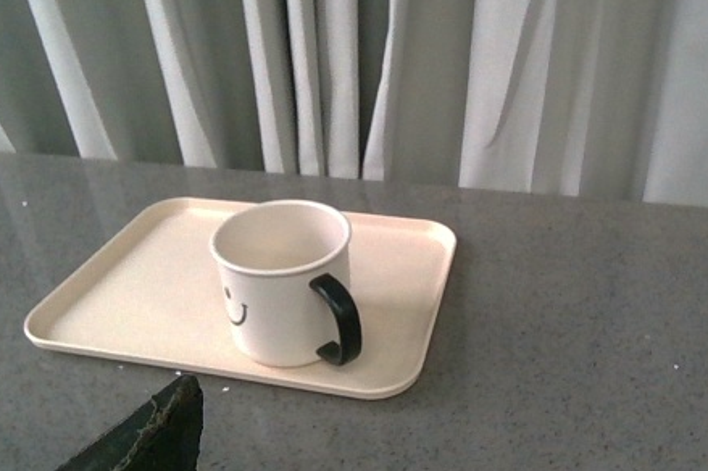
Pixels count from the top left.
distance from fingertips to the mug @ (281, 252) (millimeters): 395
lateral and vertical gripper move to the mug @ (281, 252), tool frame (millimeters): 110 to the left and 170 down
